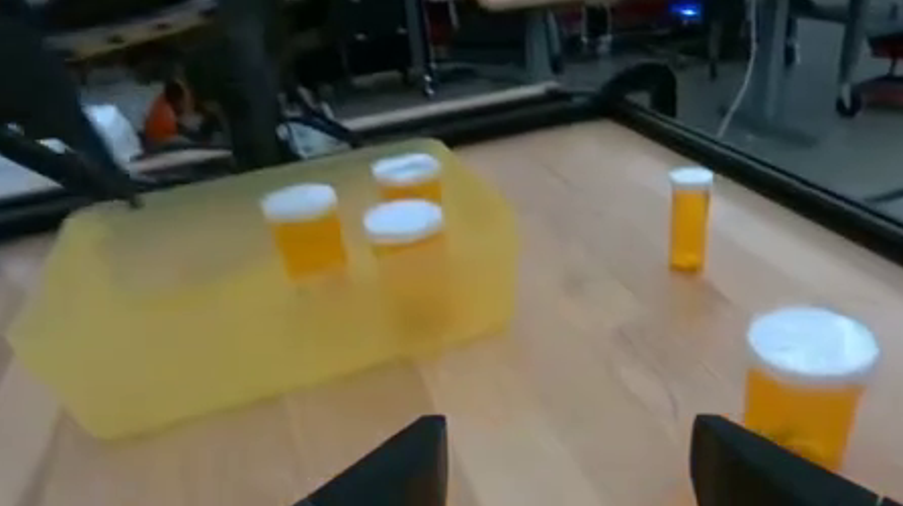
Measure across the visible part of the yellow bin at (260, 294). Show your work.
Physical span: about 24.5 cm
Edges: (14, 349), (509, 210)
Span in pixels = sqrt((509 - 14)^2 + (349 - 210)^2) = 514 px
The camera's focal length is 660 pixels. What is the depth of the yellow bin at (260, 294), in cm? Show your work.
Depth = focal length * physical span / span in pixels = 660 * 24.5 / 514 = 31.5 cm
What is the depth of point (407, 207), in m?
0.377
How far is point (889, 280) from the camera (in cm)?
39.0
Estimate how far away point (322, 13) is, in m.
0.328
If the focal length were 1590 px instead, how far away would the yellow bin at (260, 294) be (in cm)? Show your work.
Depth = focal length * physical span / span in pixels = 1590 * 24.5 / 514 = 75.8 cm
